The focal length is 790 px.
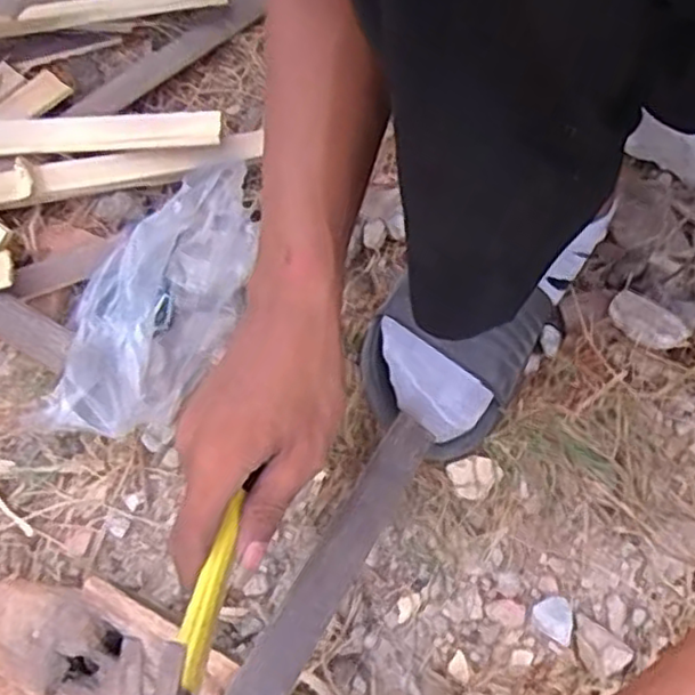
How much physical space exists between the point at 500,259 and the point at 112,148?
33.7 cm

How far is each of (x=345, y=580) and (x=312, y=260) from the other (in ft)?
0.576

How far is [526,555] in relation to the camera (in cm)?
48.8

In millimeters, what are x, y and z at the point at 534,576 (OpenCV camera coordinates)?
(116, 142, 483)

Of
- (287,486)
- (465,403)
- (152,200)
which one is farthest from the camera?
(152,200)

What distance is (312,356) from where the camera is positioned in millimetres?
381

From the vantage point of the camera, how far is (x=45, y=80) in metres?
0.619

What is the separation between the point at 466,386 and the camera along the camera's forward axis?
490 millimetres

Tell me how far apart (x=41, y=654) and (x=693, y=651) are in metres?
0.329

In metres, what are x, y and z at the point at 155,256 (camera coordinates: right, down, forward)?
(-0.121, -0.058, 0.509)

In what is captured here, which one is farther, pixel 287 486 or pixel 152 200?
pixel 152 200

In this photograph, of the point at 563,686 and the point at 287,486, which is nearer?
the point at 287,486

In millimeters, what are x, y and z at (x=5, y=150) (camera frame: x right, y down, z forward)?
(-250, -145, 596)

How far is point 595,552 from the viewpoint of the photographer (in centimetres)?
48.9

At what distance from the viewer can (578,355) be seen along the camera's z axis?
0.534m

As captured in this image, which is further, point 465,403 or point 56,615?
point 465,403

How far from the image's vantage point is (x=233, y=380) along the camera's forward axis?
15.10 inches

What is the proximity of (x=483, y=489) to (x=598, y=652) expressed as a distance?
11.5 centimetres

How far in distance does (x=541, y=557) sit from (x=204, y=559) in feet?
0.737

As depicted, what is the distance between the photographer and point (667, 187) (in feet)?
2.036

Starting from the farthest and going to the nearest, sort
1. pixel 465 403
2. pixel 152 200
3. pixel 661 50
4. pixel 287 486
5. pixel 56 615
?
pixel 152 200 → pixel 465 403 → pixel 56 615 → pixel 287 486 → pixel 661 50

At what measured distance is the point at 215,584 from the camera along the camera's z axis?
0.363m

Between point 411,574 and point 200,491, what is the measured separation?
177 millimetres
